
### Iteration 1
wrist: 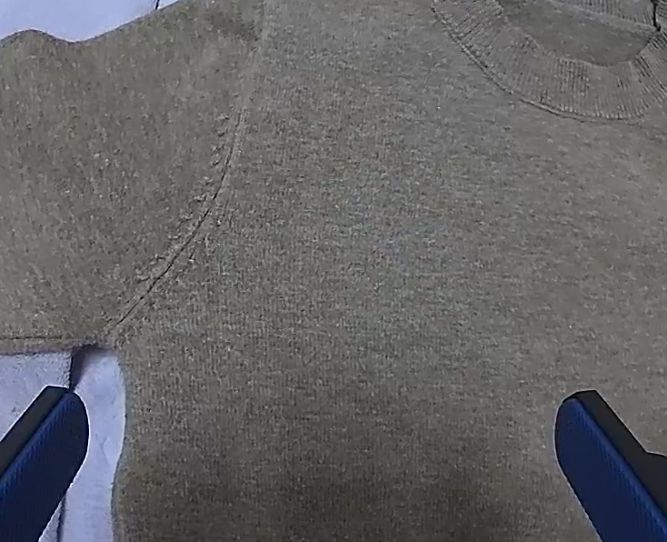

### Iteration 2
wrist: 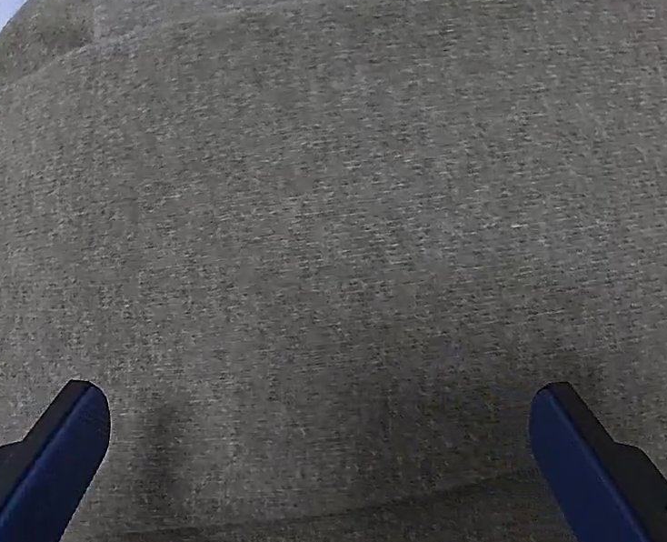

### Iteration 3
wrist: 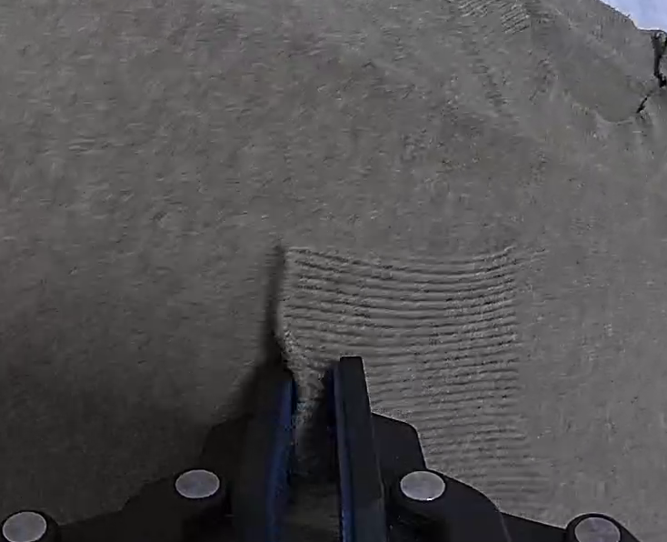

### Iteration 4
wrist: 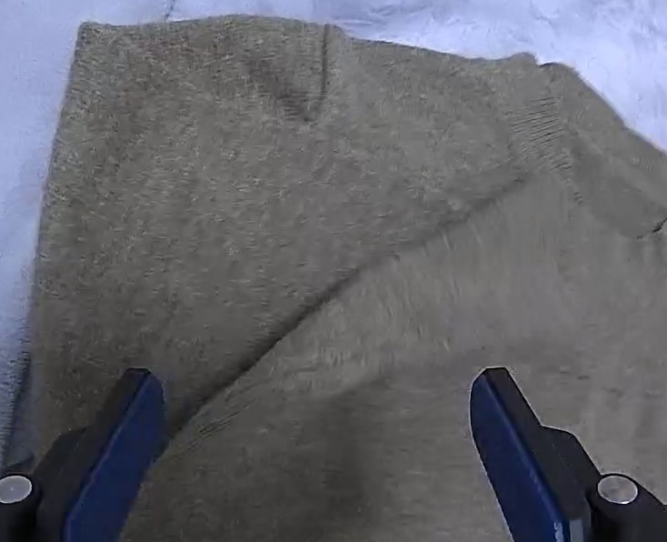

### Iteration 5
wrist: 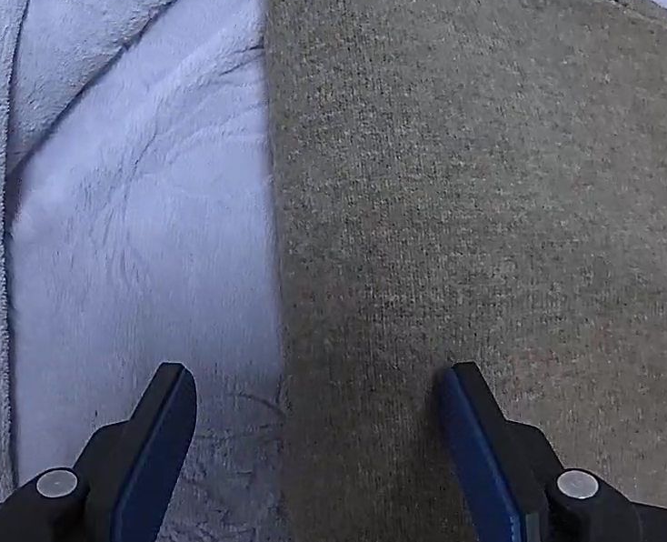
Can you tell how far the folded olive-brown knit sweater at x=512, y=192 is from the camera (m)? 0.129 metres
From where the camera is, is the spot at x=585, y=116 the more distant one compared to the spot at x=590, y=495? yes
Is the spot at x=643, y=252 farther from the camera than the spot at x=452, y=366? yes
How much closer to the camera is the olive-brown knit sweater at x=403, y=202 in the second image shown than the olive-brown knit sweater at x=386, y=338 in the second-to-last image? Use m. 0.067 metres
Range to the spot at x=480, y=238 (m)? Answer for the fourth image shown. 0.210 metres
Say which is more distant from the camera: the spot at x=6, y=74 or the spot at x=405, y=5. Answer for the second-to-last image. the spot at x=405, y=5
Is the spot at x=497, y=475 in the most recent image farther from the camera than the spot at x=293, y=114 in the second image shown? no
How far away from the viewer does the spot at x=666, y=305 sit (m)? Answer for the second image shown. 0.113 metres
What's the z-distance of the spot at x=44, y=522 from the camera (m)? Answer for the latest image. 0.061 metres
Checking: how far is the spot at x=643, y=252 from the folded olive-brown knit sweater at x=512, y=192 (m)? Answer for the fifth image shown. 0.046 metres
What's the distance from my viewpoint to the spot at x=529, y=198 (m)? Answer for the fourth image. 0.224 metres
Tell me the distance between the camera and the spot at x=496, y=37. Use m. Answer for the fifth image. 0.137 metres
